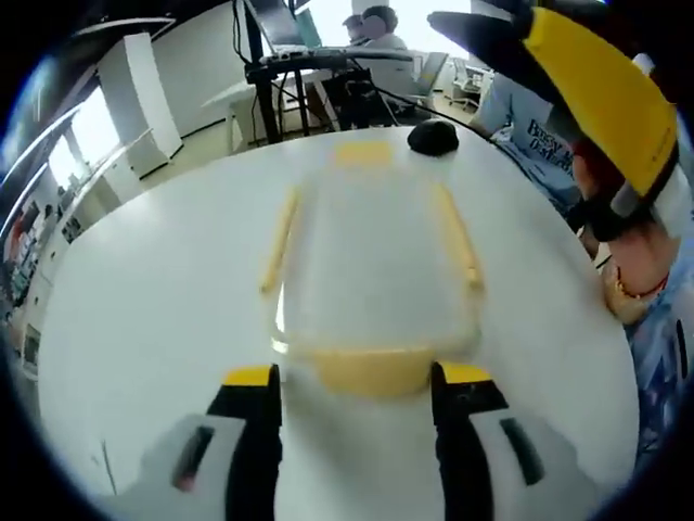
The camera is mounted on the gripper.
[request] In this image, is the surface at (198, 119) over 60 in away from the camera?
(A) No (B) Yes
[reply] B
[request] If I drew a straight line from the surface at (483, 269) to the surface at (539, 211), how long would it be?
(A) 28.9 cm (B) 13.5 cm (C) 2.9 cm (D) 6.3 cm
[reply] B
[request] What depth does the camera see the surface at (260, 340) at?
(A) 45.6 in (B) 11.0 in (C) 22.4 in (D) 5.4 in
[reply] D
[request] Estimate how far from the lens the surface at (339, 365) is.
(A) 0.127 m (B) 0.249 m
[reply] A
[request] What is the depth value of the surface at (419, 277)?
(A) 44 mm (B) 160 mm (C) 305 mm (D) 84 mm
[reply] B
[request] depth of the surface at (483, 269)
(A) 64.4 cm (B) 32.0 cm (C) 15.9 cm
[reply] C
